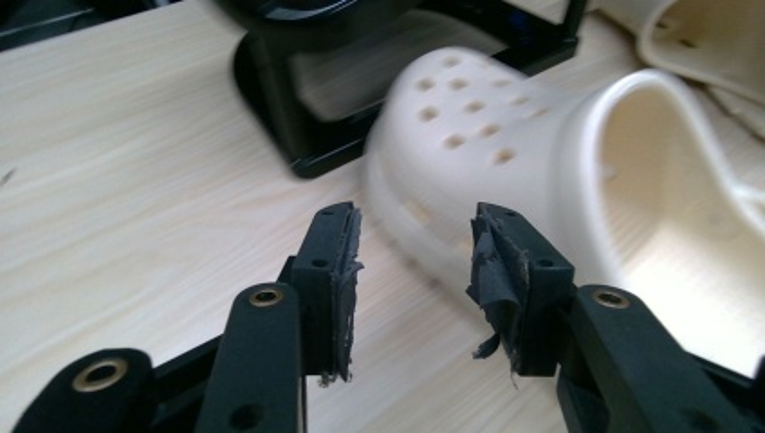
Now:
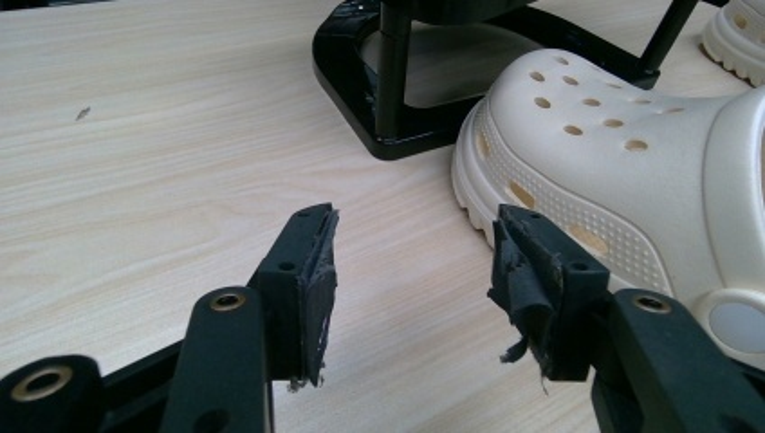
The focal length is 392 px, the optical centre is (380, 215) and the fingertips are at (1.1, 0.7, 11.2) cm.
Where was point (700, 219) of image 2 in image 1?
[554, 230]
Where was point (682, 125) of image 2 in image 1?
[541, 132]
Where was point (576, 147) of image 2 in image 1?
[453, 162]
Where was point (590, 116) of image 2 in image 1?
[470, 124]
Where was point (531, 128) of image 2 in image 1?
[415, 146]
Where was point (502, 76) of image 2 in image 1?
[390, 90]
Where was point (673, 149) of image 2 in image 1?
[530, 160]
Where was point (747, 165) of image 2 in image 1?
[584, 174]
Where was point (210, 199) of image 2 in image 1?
[136, 250]
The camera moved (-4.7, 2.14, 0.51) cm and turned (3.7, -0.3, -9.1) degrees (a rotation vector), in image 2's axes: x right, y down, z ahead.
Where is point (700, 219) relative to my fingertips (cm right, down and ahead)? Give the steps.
Same point in image 1: (554, 230)
Lens distortion: small
With the camera's turn undone = (554, 230) rotated by (-3.7, 0.3, 9.1) degrees = (551, 283)
Disparity in x = 551 - 700 = -149 px
Pixels from centre = 551 - 380 = 171 px
Depth = (focal length · move right - pixels from centre · move ahead) / disparity = (392 · (-4.7) - 171 · 0.51) / (-149) = (-1842.4 - 87.21) / (-149) = -1929.61 / (-149) = 13.0 cm
Right of the camera ≈ 10.8 cm
Down from the camera ≈ 0.1 cm
Offset = (right, down, depth) - fingertips = (10.8, 0.1, 13.0) - (1.1, 0.7, 11.2) = (9.7, -0.6, 1.8) cm
Would the fingertips close on that exact spot? no
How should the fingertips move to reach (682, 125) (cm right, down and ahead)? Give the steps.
Same point in image 1: (541, 132)
Lens distortion: small
With the camera's turn undone = (541, 132) rotated by (-3.7, 0.3, 9.1) degrees = (551, 184)
Disparity in x = 551 - 682 = -131 px
Pixels from centre = 551 - 380 = 171 px
Depth = (focal length · move right - pixels from centre · move ahead) / disparity = (392 · (-4.7) - 171 · 0.51) / (-131) = (-1842.4 - 87.21) / (-131) = -1929.61 / (-131) = 14.7 cm
Right of the camera ≈ 11.5 cm
Down from the camera ≈ -3.4 cm
Offset = (right, down, depth) - fingertips = (11.5, -3.4, 14.7) - (1.1, 0.7, 11.2) = (10.4, -4.1, 3.5) cm
Would the fingertips close on that exact spot? no
